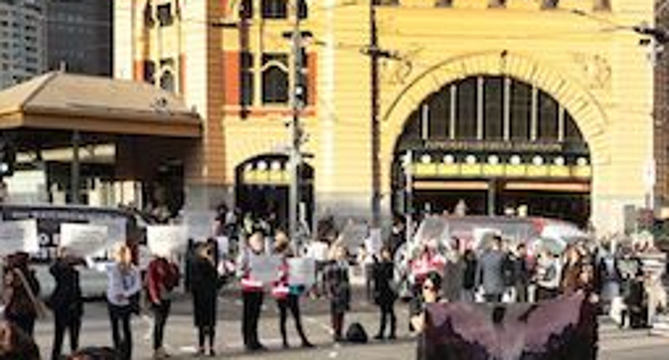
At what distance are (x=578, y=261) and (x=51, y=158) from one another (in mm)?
45901

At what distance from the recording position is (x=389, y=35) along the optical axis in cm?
4769

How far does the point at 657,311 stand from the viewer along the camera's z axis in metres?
23.1

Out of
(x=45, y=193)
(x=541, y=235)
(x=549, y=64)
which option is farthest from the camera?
(x=45, y=193)

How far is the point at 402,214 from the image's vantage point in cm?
4548

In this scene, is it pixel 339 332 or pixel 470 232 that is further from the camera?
pixel 470 232

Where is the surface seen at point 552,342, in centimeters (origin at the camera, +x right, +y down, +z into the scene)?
(204, 152, 1044)

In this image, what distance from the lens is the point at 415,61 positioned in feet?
157

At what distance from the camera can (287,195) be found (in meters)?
50.6

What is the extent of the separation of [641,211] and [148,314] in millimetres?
24154

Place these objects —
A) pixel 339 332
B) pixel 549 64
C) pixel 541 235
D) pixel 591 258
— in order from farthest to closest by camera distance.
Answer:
1. pixel 549 64
2. pixel 541 235
3. pixel 591 258
4. pixel 339 332

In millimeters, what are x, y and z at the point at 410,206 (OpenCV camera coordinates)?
(3227, 1103, 47908)

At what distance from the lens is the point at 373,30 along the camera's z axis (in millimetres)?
43488

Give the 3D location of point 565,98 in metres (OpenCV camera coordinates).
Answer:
(9.69, -3.44, 47.32)

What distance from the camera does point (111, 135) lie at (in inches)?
2018

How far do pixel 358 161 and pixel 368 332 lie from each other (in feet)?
87.1

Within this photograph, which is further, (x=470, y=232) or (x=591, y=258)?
(x=470, y=232)

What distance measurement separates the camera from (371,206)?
4720 cm

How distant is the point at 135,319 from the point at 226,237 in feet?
37.8

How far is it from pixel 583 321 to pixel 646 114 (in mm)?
37920

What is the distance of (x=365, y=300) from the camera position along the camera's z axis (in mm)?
28050

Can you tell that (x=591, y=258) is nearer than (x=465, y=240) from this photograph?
Yes

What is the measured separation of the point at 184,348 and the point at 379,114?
30150 mm
